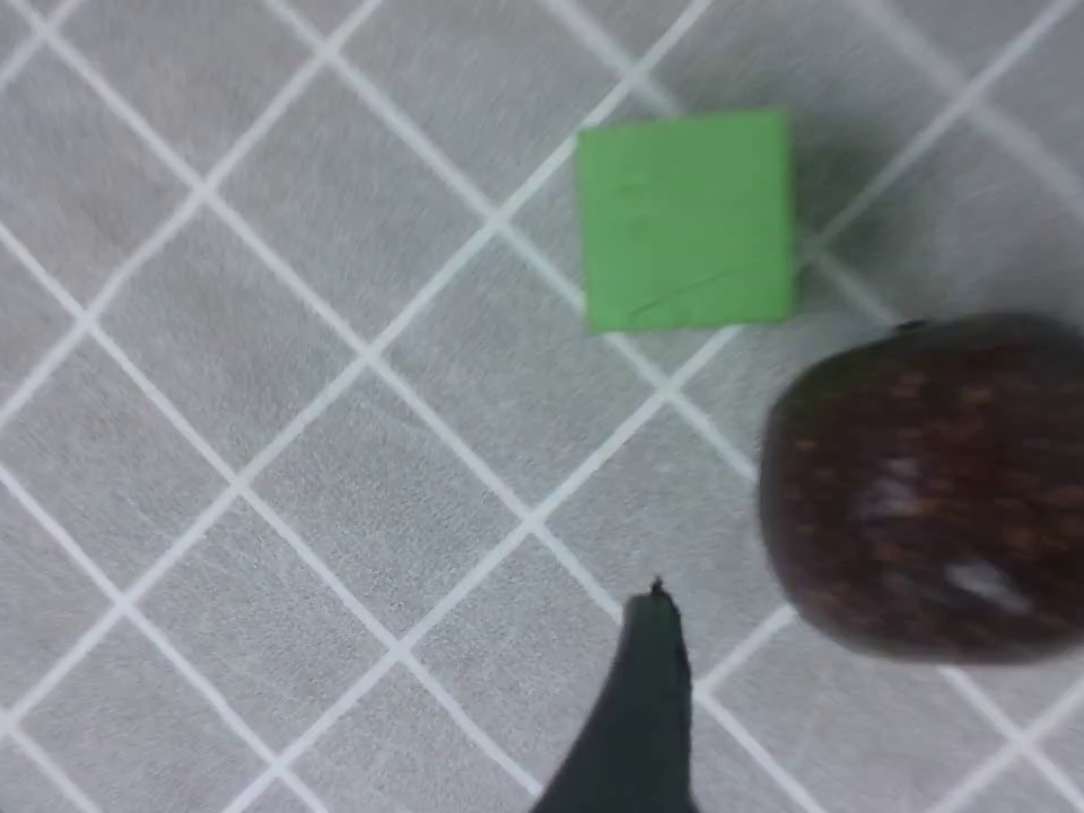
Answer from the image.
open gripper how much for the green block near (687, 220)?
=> 3.5 centimeters.
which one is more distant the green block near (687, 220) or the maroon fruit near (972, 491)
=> The green block.
